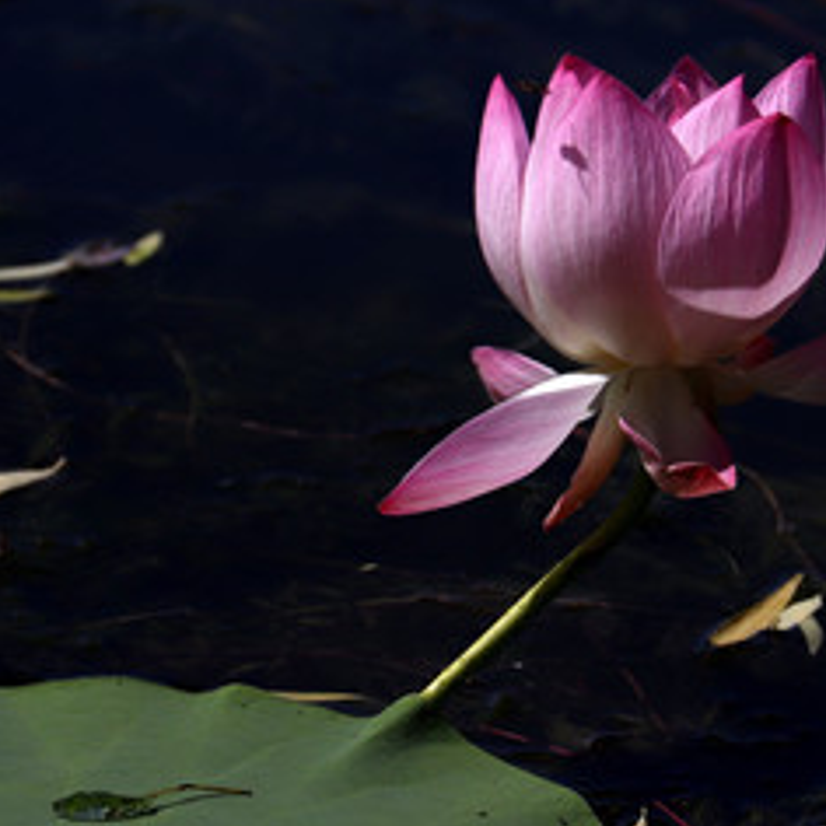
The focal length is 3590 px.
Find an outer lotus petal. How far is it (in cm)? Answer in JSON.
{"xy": [600, 225], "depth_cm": 106.8}
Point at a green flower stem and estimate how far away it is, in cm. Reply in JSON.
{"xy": [544, 593], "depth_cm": 113.3}
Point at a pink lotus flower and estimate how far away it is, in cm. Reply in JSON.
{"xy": [652, 281], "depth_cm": 107.6}
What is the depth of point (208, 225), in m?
1.676
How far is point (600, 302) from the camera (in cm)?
108.1
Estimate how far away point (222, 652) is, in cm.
132.2
